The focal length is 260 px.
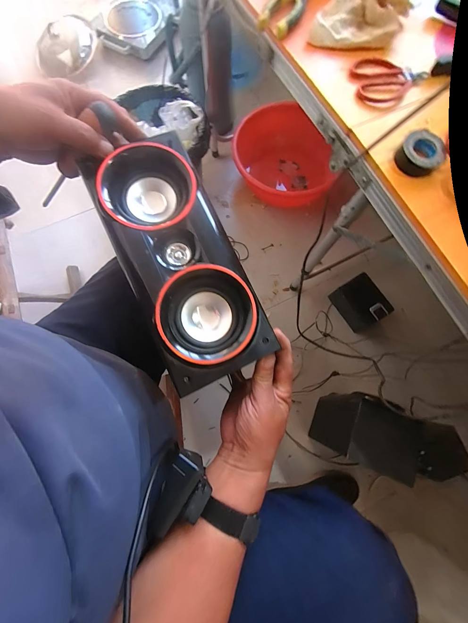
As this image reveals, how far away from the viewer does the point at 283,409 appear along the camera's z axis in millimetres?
293

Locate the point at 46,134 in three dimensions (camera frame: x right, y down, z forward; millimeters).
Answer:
(-190, -181, 268)

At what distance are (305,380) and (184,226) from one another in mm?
637

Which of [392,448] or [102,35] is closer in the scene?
[392,448]

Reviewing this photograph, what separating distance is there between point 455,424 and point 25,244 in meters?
1.355

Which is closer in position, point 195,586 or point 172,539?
point 195,586

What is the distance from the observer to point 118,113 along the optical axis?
0.917ft

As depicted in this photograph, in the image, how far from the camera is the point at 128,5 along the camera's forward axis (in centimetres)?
106.5

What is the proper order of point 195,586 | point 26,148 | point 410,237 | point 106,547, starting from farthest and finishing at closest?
point 410,237
point 26,148
point 195,586
point 106,547

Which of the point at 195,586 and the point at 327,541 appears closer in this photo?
the point at 195,586

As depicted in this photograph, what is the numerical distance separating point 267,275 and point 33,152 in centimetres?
67.3

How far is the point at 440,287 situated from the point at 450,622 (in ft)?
2.200

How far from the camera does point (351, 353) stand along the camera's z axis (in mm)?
735

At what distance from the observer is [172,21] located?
0.735 metres

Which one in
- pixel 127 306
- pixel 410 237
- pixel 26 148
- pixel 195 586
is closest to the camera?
pixel 195 586

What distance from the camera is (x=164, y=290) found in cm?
26.0

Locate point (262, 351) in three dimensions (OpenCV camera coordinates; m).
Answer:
(0.030, 0.043, 0.281)

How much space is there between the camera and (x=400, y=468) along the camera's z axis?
47.2 centimetres

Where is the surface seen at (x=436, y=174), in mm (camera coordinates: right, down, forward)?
(246, -167, 320)

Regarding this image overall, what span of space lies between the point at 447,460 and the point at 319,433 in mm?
277

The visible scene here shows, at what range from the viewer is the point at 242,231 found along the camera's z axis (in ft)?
2.990

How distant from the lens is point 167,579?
0.764 feet

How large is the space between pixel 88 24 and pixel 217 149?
2.505 feet
